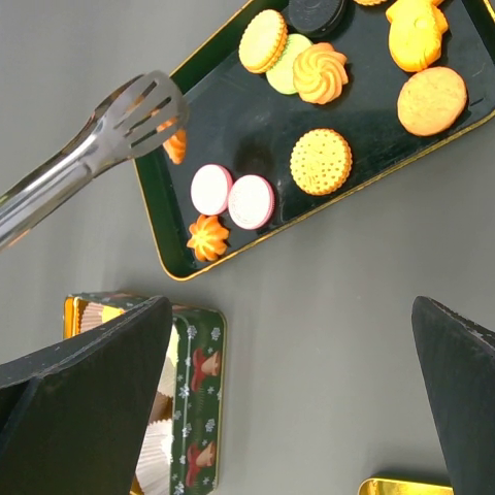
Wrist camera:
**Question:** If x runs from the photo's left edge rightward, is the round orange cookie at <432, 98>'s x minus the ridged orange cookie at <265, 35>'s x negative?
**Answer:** no

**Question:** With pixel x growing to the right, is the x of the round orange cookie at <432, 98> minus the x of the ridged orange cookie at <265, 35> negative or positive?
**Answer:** positive

